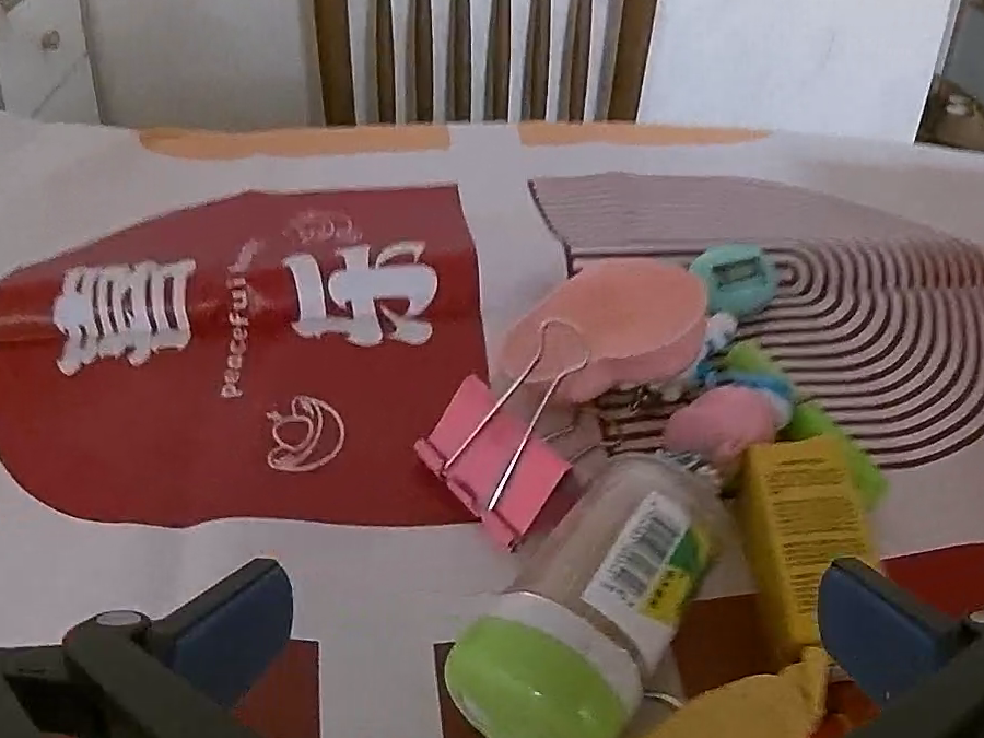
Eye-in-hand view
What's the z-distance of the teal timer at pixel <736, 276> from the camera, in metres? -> Roughly 0.329 metres.
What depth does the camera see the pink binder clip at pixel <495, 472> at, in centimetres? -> Roughly 25.2 centimetres.
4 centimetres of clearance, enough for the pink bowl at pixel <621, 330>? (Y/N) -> N
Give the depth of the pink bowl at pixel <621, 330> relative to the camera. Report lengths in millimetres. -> Depth: 284 millimetres.
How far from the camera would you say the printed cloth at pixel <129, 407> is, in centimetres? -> The depth is 27.1 centimetres.
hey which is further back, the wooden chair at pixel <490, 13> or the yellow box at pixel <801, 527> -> The more distant is the wooden chair.
